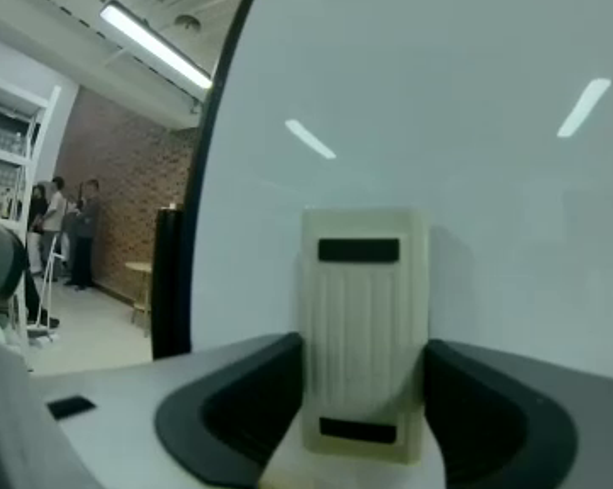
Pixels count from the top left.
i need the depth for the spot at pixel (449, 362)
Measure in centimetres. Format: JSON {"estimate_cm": 7.4}
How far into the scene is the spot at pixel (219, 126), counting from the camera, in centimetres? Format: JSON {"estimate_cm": 20.2}
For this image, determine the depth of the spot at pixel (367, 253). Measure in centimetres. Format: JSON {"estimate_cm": 9.2}
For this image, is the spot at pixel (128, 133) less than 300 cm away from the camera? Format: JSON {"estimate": false}
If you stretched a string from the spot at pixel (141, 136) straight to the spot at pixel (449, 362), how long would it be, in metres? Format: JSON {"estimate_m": 4.845}
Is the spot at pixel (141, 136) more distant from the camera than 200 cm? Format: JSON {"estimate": true}
